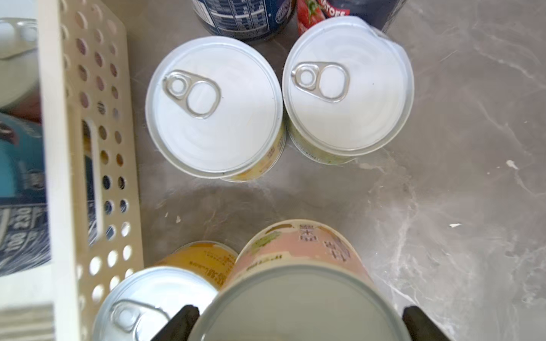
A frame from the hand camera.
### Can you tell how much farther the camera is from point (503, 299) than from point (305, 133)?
4.5 centimeters.

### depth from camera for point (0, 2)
15.7 centimeters.

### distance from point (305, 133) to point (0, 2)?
18.2 centimeters.

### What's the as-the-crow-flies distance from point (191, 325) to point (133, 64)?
19.4 centimeters.

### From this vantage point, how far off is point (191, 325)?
9.4 centimeters.

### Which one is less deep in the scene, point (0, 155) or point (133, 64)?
Point (0, 155).

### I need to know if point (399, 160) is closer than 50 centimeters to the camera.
Yes.

